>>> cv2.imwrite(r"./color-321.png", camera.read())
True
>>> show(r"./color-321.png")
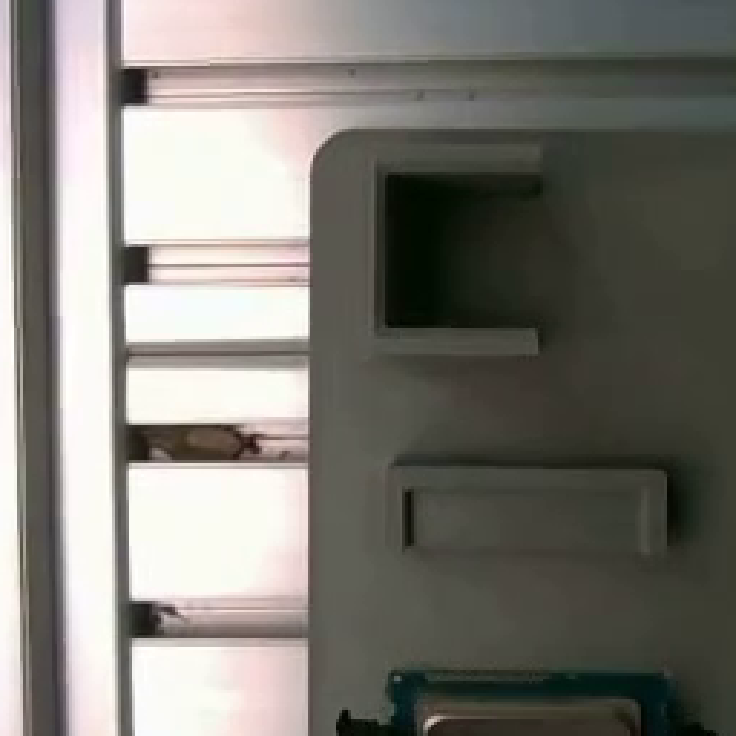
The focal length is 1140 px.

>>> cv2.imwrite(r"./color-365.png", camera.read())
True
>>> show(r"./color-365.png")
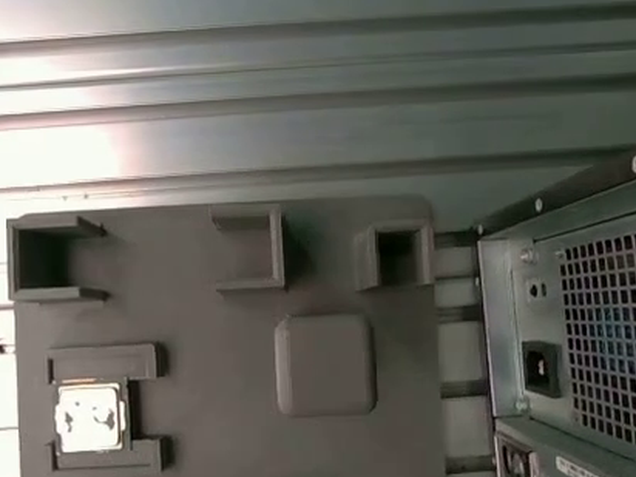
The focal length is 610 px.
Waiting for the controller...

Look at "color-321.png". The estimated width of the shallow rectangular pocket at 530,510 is 1.8 centimetres.
